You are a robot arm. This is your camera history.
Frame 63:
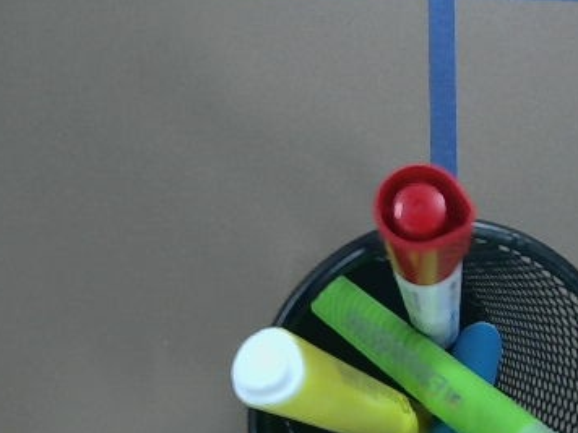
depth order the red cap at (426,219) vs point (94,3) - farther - Point (94,3)
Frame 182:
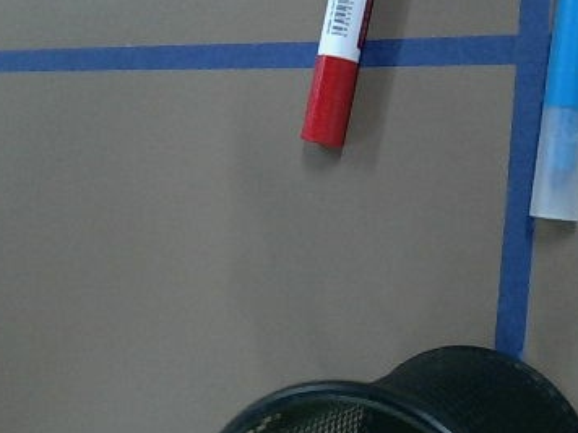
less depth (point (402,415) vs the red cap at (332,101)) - Point (402,415)
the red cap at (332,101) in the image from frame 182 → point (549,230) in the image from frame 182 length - 8.8 cm
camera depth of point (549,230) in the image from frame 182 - 23.7 cm
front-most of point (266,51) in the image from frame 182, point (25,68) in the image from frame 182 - Point (266,51) in the image from frame 182
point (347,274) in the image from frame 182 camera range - 27.3 cm
